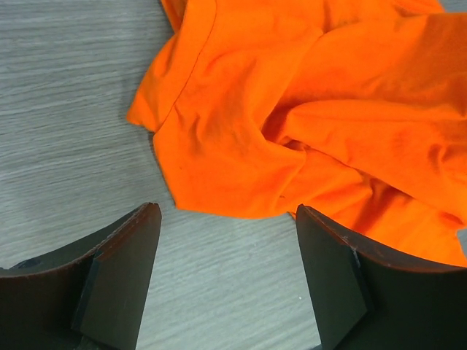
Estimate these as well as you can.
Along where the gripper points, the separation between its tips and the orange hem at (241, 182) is 2 in.
